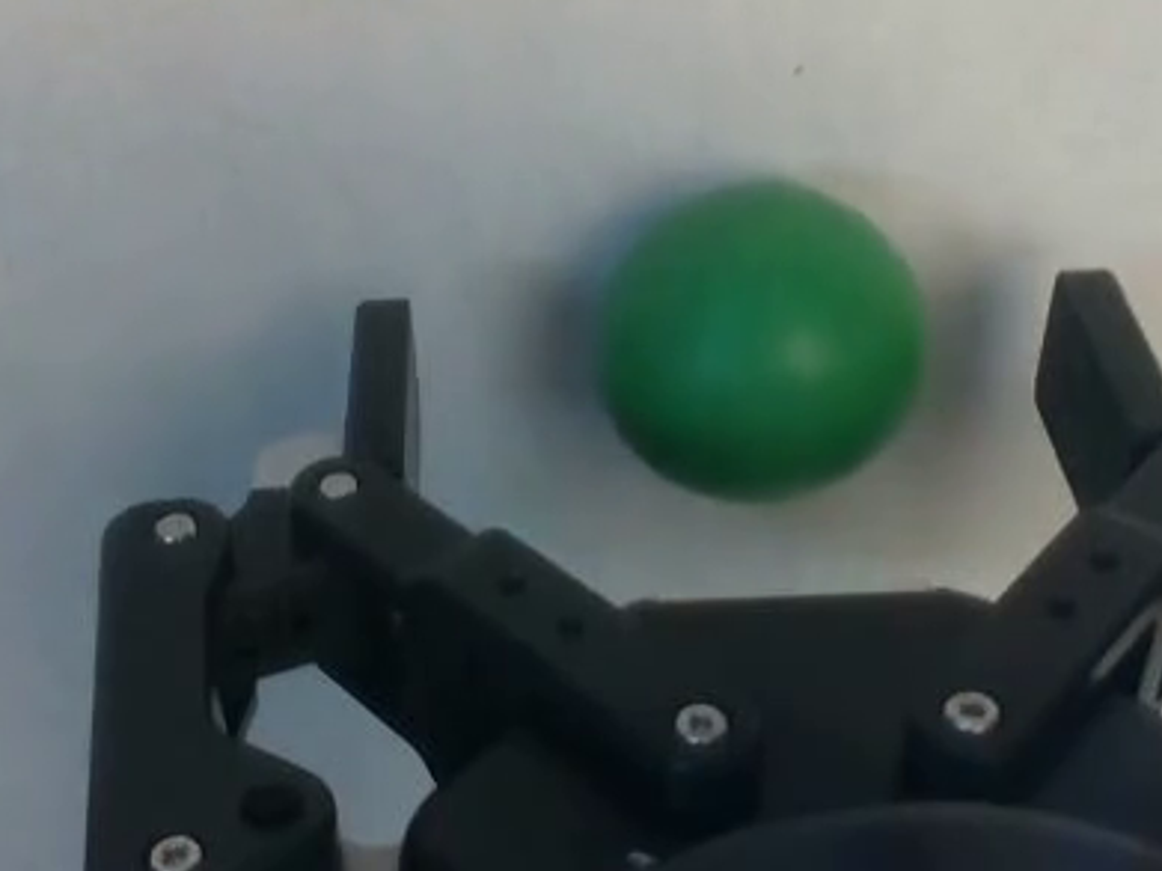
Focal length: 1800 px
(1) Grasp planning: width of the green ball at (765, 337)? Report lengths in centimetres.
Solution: 4.3 centimetres
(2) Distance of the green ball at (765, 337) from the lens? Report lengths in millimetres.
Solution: 229 millimetres
